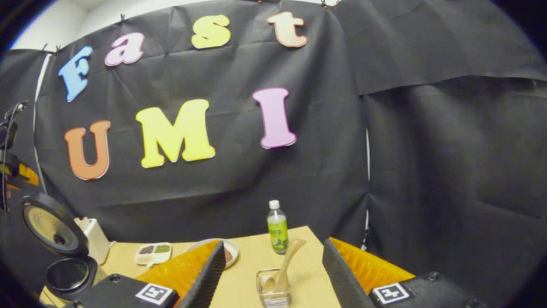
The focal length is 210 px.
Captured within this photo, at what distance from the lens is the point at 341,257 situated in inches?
4.15

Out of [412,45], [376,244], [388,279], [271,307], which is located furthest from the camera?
[376,244]

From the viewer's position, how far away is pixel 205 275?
0.291 ft

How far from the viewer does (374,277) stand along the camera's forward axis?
0.08m

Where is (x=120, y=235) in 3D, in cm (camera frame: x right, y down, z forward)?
(-77.6, 45.0, 70.5)

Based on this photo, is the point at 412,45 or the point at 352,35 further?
the point at 352,35

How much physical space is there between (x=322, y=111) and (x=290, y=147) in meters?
0.27

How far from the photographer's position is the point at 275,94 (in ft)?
3.03

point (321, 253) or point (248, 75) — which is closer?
point (321, 253)

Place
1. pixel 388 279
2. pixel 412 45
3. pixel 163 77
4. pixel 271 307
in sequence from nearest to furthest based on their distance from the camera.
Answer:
1. pixel 388 279
2. pixel 271 307
3. pixel 412 45
4. pixel 163 77

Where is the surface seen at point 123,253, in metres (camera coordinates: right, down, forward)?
(-0.658, 0.476, 0.575)

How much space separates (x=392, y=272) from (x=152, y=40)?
1.25 metres

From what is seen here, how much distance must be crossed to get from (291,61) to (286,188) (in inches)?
29.14

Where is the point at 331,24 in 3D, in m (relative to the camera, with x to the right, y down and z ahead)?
(0.363, -0.926, 0.960)

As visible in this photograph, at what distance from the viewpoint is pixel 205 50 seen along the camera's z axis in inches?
33.18

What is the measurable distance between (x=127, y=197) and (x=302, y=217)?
2.894 feet

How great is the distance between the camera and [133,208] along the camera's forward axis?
2.481 ft

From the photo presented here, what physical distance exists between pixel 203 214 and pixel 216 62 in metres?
0.84

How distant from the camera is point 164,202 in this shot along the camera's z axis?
2.673ft

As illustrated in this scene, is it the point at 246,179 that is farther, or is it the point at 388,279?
the point at 246,179

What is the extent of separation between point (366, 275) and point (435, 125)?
2.558 feet

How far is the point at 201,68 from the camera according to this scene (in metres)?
0.85

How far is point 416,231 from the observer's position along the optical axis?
66.0 centimetres
